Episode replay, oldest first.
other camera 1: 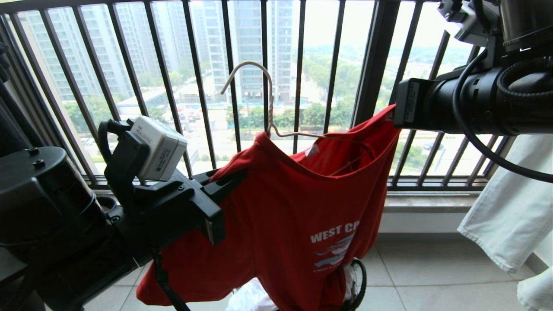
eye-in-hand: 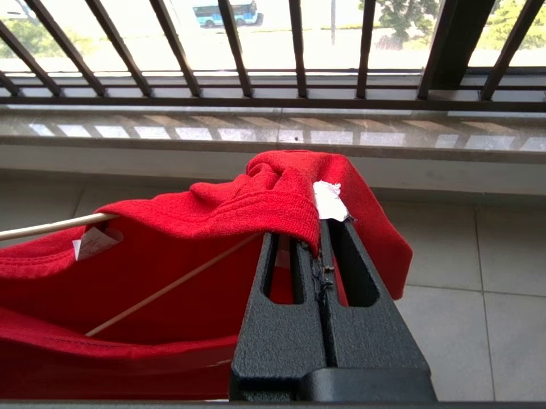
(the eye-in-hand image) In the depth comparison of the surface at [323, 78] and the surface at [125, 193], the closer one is the surface at [323, 78].
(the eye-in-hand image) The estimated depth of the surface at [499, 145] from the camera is 805 millimetres.
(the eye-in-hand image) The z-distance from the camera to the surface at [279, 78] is 884 millimetres.
